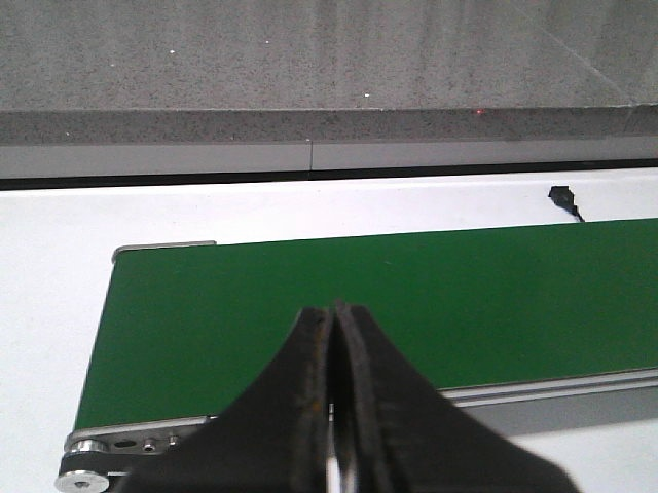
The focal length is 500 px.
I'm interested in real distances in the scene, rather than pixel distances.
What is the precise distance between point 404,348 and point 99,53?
1.698 feet

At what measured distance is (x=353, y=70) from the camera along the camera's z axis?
0.625 meters

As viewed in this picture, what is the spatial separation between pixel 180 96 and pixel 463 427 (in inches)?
21.14

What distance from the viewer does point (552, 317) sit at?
0.370 m

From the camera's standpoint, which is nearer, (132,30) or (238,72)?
(238,72)

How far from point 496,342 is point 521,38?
55.1 cm

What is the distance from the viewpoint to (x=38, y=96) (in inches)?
20.77

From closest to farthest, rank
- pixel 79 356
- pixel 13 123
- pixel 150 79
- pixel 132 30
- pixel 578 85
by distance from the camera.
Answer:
pixel 79 356, pixel 13 123, pixel 150 79, pixel 578 85, pixel 132 30

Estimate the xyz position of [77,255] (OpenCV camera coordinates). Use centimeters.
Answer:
(-24.3, 3.0, 49.0)

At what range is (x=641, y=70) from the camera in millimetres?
672

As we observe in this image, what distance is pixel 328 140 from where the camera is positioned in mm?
572

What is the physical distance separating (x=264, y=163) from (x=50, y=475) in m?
0.366

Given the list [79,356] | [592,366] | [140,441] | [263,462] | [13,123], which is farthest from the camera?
[13,123]

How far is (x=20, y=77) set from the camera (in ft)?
1.829

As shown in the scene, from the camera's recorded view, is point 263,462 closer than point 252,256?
Yes

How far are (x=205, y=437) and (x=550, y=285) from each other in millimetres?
381

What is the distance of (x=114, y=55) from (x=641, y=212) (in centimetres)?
65.0

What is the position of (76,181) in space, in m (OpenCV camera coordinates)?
(-0.287, -0.048, 0.577)

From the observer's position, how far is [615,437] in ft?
1.216

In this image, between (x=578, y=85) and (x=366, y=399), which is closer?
(x=366, y=399)

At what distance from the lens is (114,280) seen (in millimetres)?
378

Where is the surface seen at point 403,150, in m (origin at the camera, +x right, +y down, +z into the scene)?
(0.088, -0.088, 0.605)

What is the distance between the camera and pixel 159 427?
0.963 ft
